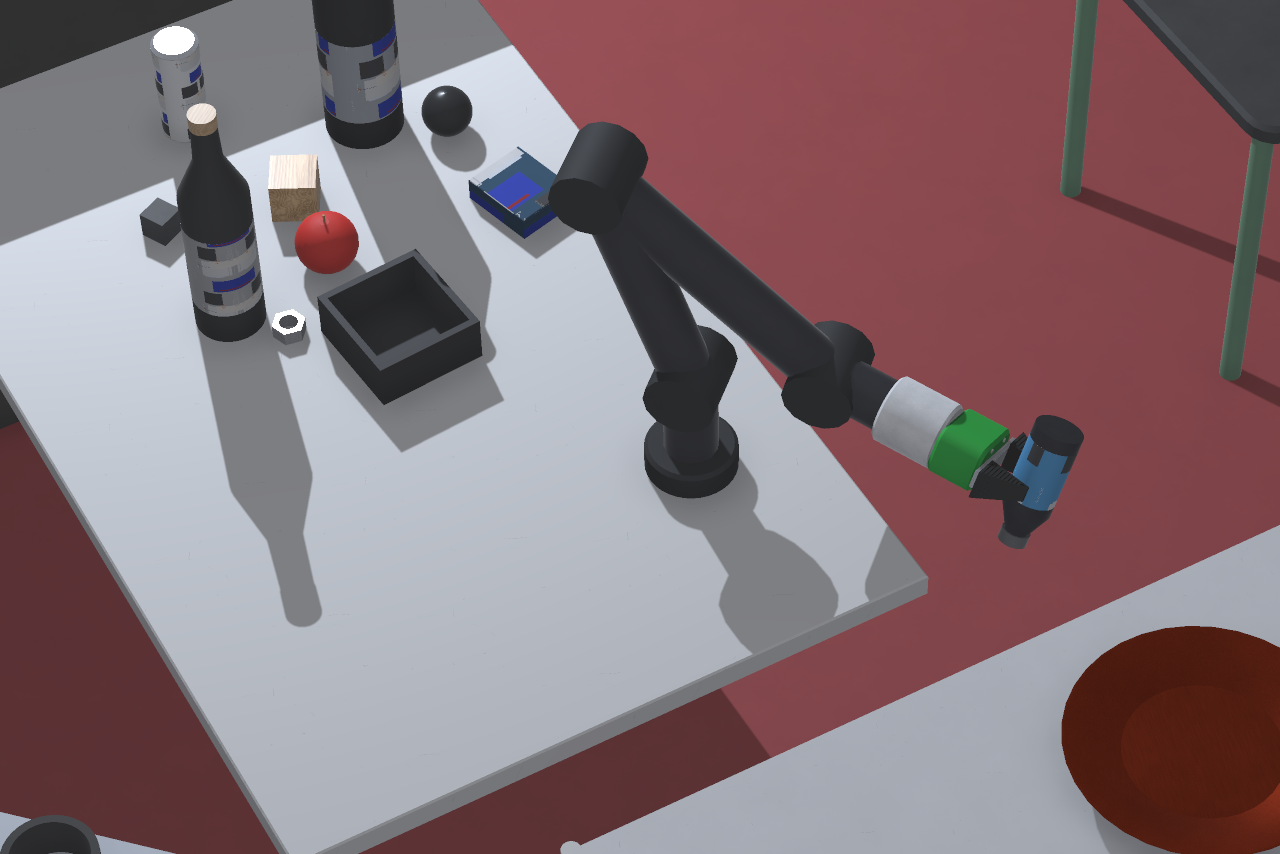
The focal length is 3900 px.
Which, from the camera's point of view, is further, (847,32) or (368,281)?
(847,32)

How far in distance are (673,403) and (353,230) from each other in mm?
484

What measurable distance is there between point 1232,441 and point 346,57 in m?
1.369

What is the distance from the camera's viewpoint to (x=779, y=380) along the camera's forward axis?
16.567 feet

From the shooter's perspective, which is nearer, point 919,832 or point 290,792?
point 919,832

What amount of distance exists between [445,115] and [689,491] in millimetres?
584

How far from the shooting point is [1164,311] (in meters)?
5.116

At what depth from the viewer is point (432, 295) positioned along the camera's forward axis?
4.149 meters

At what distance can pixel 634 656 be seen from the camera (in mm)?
3856

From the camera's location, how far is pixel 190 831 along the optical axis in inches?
181.14

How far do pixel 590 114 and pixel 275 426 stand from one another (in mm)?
1417

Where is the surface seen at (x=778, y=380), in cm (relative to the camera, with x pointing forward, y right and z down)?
(505.0, 17.9, -6.0)

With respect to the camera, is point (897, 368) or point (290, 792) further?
point (897, 368)

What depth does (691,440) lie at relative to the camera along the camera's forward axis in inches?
155.37

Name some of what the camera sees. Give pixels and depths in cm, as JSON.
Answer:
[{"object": "bottle", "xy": [1040, 476], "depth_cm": 382.7}]

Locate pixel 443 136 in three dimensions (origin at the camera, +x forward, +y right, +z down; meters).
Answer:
(4.326, -0.218, -0.322)

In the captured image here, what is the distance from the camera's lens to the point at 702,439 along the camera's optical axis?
3.949m

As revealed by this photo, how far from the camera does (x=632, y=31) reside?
548.6cm
